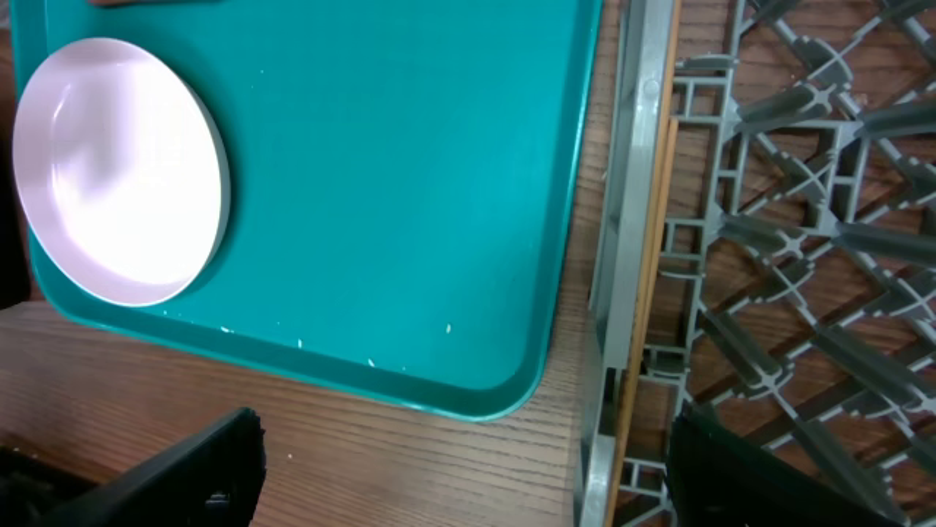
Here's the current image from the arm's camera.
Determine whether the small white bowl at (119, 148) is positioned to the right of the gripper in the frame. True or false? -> False.
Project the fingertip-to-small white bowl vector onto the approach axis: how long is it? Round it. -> 11 in.
